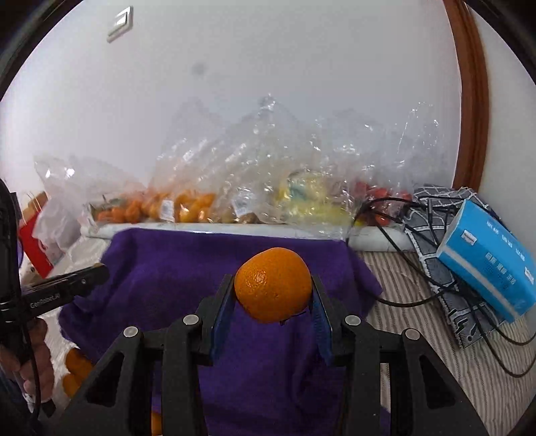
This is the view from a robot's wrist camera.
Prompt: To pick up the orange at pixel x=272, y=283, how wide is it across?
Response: 4.0 cm

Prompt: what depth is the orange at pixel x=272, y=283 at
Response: 9.7 cm

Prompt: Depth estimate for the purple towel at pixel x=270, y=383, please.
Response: 13.3 cm

